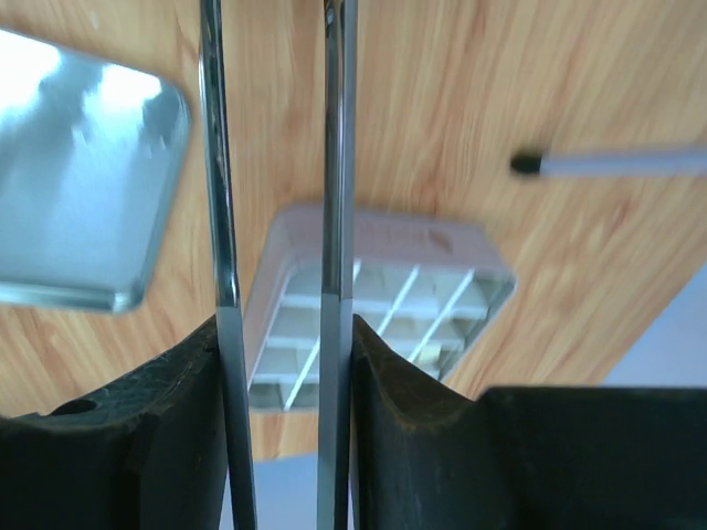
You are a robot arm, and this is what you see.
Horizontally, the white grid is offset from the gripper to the right.
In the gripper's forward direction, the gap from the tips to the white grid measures 13 centimetres.
